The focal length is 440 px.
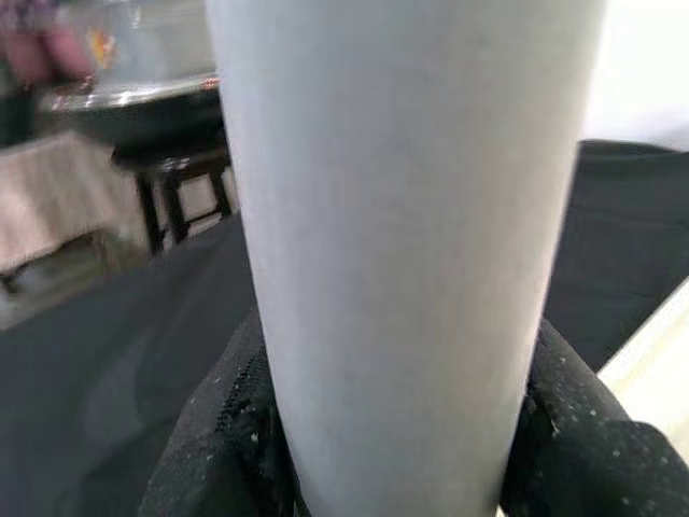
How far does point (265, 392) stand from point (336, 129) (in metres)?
0.040

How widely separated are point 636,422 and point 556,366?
1.2 centimetres

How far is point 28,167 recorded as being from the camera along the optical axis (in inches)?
33.53

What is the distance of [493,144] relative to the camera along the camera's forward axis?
0.044 meters

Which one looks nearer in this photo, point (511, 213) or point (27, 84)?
point (511, 213)

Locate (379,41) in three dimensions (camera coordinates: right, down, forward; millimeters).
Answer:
(3, -19, 39)

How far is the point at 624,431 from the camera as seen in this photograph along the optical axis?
0.056 metres

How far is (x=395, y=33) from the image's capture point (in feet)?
0.126

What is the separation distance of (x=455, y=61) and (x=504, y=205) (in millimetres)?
17

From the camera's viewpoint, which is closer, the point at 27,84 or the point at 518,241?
the point at 518,241

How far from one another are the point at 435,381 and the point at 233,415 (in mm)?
29

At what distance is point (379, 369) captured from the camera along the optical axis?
51 millimetres

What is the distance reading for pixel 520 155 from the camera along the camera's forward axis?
0.046 metres

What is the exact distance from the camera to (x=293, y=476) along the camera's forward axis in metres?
0.066

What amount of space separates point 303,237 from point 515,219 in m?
0.024

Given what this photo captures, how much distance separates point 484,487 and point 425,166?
48 millimetres

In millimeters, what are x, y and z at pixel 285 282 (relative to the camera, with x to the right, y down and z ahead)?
(-7, 3, 52)

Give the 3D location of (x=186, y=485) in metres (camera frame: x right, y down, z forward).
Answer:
(-0.019, 0.029, 0.053)

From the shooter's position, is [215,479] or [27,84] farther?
[27,84]

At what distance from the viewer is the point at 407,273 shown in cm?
4.9

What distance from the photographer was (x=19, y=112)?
33.55 inches
